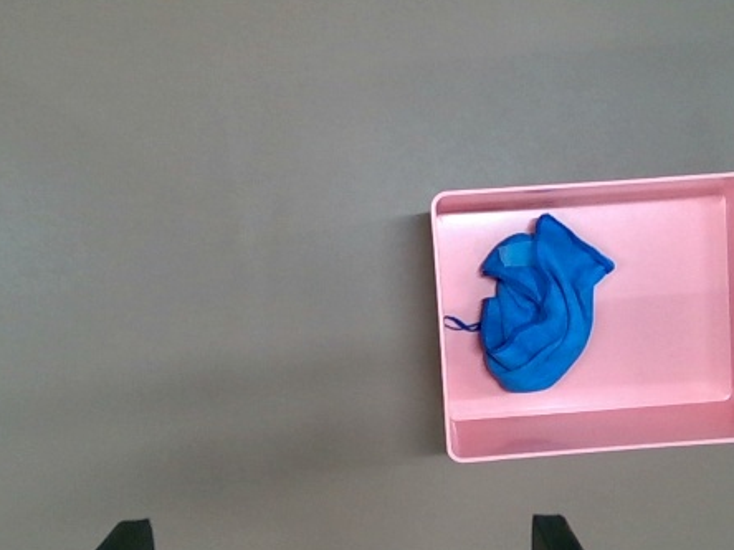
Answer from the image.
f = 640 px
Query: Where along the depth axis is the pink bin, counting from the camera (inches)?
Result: 26.2 in
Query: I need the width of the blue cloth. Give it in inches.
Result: 5.1 in
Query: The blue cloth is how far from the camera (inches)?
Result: 25.0 in
